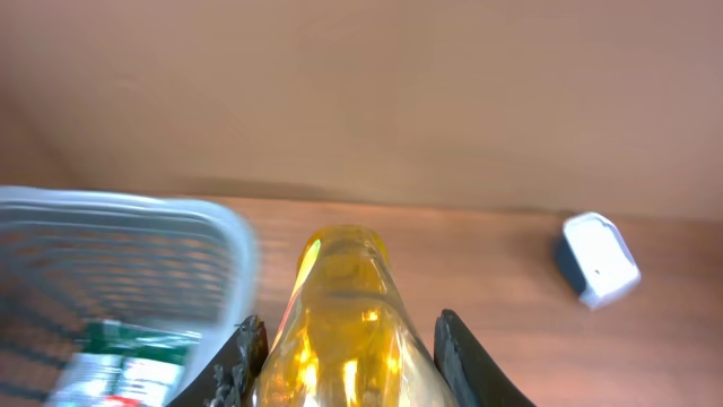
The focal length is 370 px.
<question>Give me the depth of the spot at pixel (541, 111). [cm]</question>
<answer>approximately 49.5 cm</answer>
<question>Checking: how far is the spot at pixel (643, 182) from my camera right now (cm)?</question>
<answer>approximately 59.4 cm</answer>
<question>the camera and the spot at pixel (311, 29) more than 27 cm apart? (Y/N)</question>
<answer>Y</answer>
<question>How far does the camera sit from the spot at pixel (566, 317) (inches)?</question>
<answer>approximately 23.1 in</answer>
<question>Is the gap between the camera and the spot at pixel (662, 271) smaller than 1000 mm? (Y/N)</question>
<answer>Y</answer>
